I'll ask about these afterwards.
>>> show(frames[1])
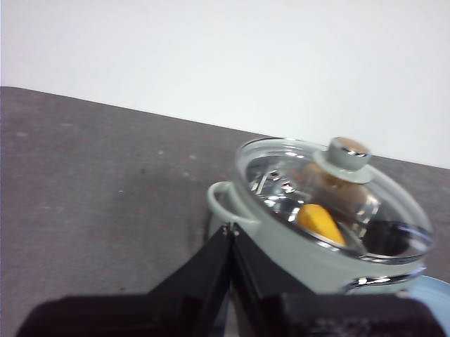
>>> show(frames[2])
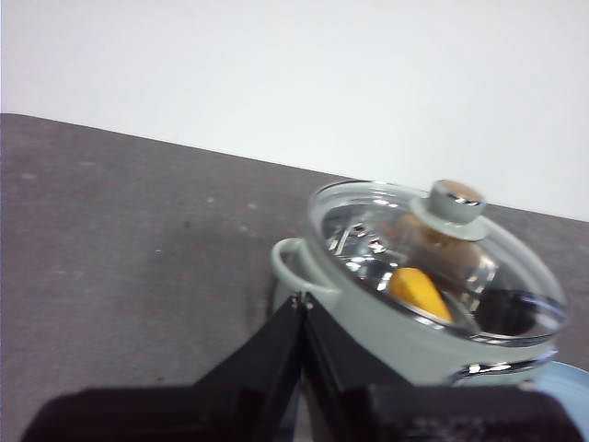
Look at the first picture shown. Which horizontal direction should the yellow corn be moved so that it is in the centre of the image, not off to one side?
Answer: left
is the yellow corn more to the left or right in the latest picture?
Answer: right
